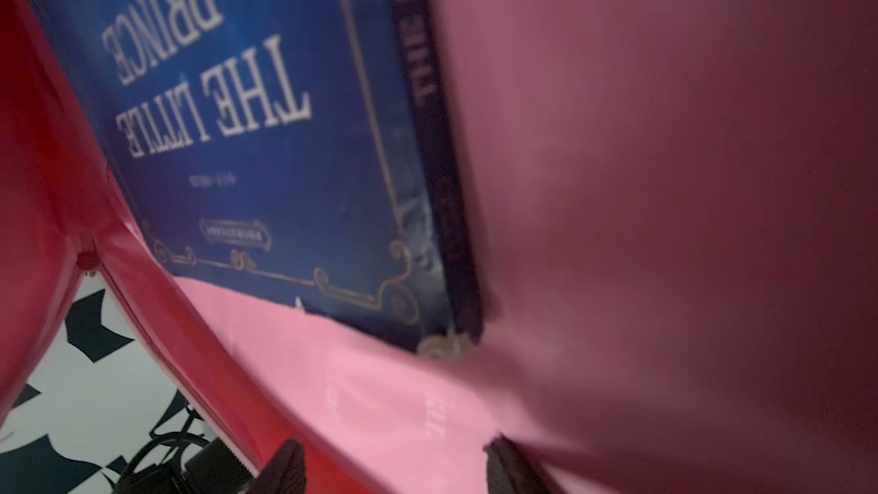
**Q: lateral offset of the navy book from the end effector's fingertips.**
3.3 cm to the left.

**How far above or below the gripper's pointing line does the navy book sit in the in-hand camera?**
8.9 cm up.

**Along the direction of approach, how far does the navy book lie ahead of the tips?**
Approximately 0.8 cm.

